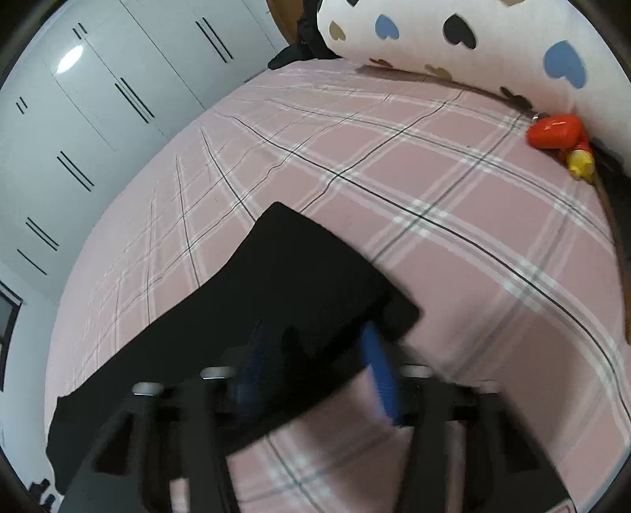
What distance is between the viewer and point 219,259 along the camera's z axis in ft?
0.667

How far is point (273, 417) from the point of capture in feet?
0.379

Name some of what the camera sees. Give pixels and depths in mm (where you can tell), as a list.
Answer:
- pants (299, 276): 150 mm
- heart-print pillow (454, 40)

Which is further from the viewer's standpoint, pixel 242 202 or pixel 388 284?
pixel 242 202

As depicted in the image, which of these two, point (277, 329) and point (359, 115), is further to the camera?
point (359, 115)

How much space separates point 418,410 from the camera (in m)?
0.063

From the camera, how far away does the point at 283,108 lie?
0.348 m

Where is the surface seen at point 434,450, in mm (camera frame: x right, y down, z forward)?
(31, 49, 45)

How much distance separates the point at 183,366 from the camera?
15.1 cm

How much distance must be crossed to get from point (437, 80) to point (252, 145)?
11.10 inches

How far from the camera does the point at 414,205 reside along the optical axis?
153 mm

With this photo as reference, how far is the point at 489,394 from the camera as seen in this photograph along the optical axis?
62 millimetres

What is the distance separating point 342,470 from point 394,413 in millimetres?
61

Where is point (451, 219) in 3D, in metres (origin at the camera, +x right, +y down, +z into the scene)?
(0.085, -0.031, 0.136)

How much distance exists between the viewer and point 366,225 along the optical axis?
160mm

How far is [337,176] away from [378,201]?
5.0cm

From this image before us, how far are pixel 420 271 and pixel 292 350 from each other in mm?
84

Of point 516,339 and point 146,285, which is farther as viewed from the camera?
point 146,285
